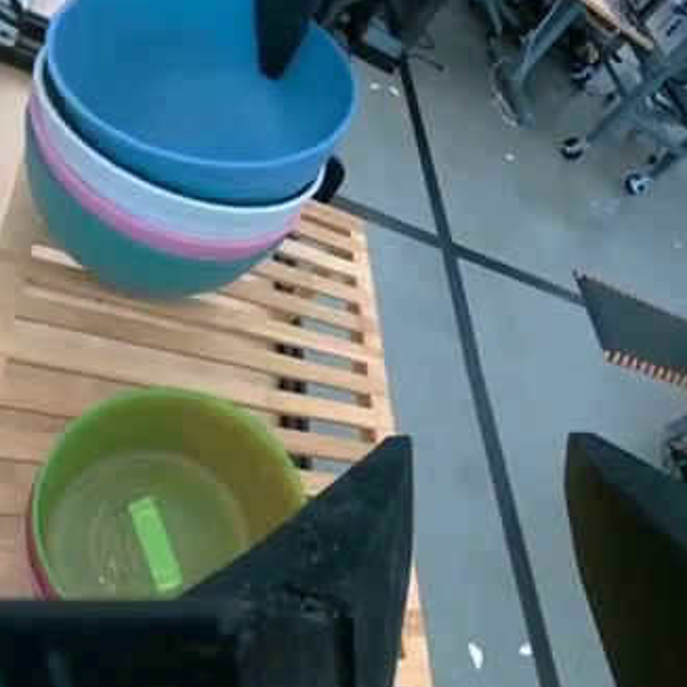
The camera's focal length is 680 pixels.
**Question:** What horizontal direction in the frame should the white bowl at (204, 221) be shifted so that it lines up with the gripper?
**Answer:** right

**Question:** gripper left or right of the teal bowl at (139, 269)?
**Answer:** right

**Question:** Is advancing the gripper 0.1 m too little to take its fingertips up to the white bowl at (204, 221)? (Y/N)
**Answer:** Y

